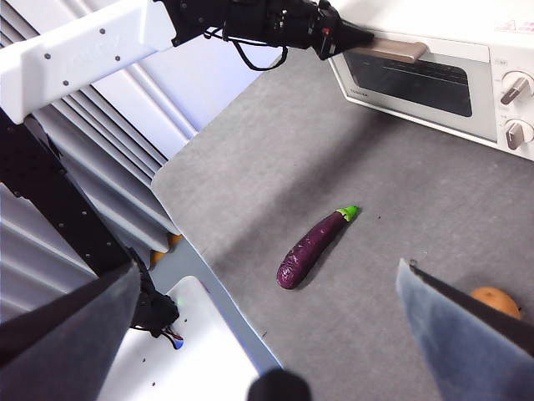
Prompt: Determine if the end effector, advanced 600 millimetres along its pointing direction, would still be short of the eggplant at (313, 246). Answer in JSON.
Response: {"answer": false}

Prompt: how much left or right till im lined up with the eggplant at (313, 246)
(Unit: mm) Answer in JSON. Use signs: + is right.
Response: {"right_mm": 60}

